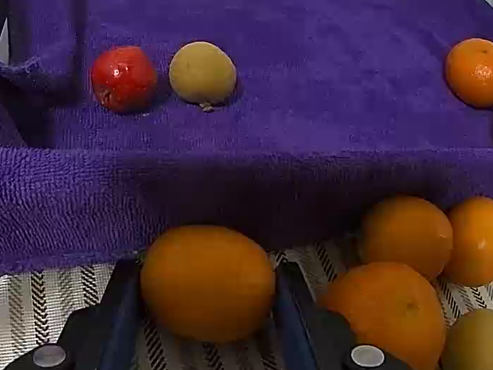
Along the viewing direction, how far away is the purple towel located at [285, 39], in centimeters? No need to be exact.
Estimated at 22 cm.
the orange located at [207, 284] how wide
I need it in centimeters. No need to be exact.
4 cm or so.
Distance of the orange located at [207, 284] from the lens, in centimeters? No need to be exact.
Roughly 10 cm from the viewpoint.
